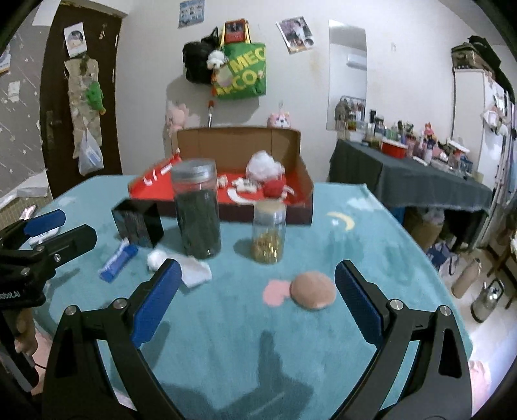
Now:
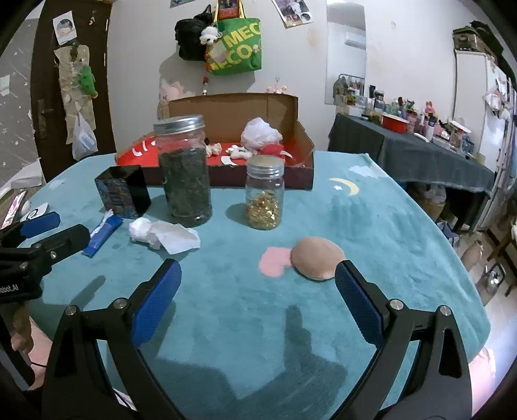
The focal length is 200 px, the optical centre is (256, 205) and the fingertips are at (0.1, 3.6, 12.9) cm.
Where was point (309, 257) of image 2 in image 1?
[305, 289]
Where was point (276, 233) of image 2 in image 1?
[278, 268]
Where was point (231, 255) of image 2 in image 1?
[238, 286]
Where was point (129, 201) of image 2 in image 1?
[145, 232]
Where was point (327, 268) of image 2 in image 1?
[320, 300]
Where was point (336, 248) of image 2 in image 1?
[329, 282]
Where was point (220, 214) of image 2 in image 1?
[228, 248]
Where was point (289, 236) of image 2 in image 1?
[289, 271]
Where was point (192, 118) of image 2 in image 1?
[206, 165]
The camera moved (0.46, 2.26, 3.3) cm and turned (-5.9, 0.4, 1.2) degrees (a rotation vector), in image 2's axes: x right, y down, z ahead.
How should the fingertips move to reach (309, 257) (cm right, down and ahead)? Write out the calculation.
Same point in image 1: (305, 289)
Lens distortion: small
Without the rotation = (305, 289) rotated by (5.9, -0.4, -1.2) degrees = (303, 265)
Shift in y = 265 - 257 = 8 px, too small to triangulate
Depth ~ 17.9 cm
Right of the camera ~ 4.9 cm
Down from the camera ~ 4.8 cm
From the fingertips = (right, down, depth) - fingertips = (4.9, 4.8, 17.9) - (0.1, 3.6, 12.9) = (4.8, 1.2, 5.0) cm
Would closing now pinch that exact spot? no
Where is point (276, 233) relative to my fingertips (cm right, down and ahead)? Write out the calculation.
Same point in image 1: (278, 268)
Lens distortion: too large to triangulate
Depth ~ 22.5 cm
Right of the camera = (x - centre x) * depth / focal length = (276 - 256) * 22.5 / 200 = 2.2 cm
Down from the camera = (y - centre y) * depth / focal length = (233 - 205) * 22.5 / 200 = 3.1 cm
From the fingertips = (right, down, depth) - fingertips = (2.2, 3.1, 22.5) - (0.1, 3.6, 12.9) = (2.1, -0.5, 9.6) cm
Would closing now pinch that exact spot? no
